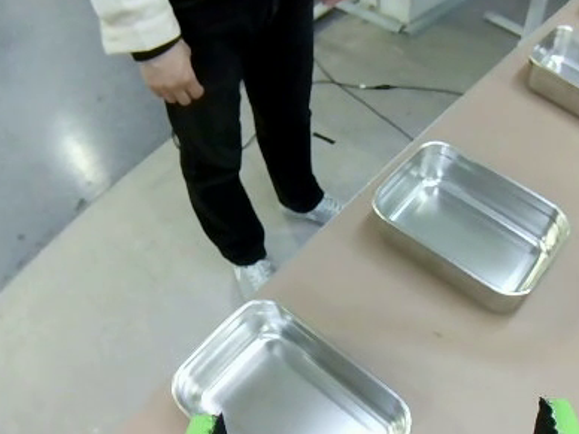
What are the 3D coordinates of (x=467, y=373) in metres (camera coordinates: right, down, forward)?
(0.167, 0.146, 0.475)

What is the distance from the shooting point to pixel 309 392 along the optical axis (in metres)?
0.473

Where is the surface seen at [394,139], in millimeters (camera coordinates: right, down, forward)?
(368, -279, 1884)

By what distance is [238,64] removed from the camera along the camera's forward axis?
103.0 cm

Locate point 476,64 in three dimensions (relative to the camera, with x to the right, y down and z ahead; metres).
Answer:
(0.758, -0.646, 2.097)

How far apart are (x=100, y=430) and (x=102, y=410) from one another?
0.057m

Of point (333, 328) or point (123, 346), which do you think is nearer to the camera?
point (333, 328)

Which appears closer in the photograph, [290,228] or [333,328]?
[333,328]

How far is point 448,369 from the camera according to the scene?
479mm

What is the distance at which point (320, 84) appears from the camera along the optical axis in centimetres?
209.5

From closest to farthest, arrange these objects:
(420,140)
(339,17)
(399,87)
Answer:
(420,140), (399,87), (339,17)

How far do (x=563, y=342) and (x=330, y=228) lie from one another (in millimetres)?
272

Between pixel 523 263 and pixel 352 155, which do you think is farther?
pixel 352 155

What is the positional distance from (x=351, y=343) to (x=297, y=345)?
0.056 m

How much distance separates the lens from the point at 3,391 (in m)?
1.491

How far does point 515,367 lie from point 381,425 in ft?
0.478

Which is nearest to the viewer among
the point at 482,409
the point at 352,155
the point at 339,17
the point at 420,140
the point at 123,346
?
the point at 482,409

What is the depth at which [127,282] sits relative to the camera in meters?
1.670

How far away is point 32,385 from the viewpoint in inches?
58.82

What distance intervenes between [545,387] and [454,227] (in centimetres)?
19.6

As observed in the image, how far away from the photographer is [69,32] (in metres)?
2.598

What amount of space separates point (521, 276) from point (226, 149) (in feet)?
2.585

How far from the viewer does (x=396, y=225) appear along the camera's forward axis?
0.517 meters
